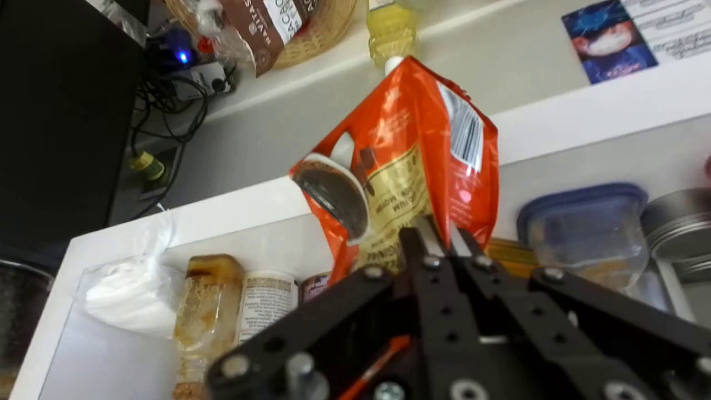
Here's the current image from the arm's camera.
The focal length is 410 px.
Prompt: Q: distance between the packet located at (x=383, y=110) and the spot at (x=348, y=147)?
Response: 2.2 cm

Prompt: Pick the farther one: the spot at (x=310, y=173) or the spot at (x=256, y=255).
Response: the spot at (x=256, y=255)

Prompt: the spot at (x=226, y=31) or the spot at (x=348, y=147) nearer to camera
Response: the spot at (x=348, y=147)

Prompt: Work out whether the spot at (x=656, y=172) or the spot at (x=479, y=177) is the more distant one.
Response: the spot at (x=656, y=172)

